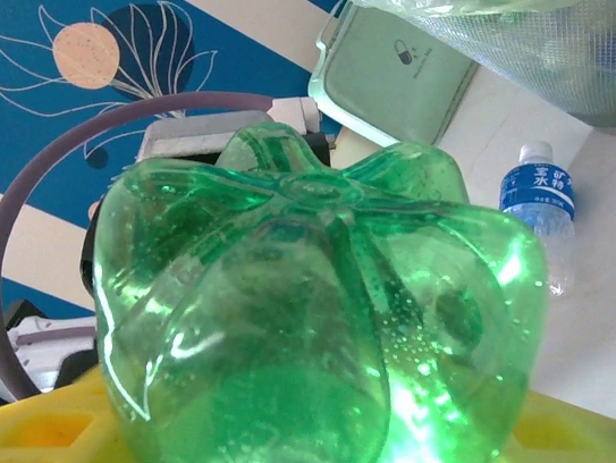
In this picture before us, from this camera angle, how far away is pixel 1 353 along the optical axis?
16.9 centimetres

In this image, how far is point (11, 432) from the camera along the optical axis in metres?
0.064

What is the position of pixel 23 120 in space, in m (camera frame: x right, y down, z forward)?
(-0.444, -0.172, 0.667)

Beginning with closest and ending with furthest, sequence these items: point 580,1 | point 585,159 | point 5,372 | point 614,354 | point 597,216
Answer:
point 5,372, point 580,1, point 614,354, point 597,216, point 585,159

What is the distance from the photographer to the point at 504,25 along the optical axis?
335mm

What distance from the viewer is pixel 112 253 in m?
0.078

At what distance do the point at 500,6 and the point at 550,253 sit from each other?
0.757 ft

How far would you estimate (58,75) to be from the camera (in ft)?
2.213

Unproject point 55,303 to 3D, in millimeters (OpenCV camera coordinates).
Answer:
(-419, 119, 716)

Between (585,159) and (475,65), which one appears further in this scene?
(475,65)

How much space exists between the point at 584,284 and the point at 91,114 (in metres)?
0.700

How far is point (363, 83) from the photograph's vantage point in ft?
2.236

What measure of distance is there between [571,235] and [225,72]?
0.574m

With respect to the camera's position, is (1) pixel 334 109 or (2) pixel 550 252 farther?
(1) pixel 334 109

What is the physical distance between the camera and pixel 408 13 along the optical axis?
13.66 inches

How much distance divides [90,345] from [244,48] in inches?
23.34

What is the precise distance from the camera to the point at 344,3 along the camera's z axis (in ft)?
2.309

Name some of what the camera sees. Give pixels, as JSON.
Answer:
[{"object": "clear bottle", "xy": [539, 199]}]
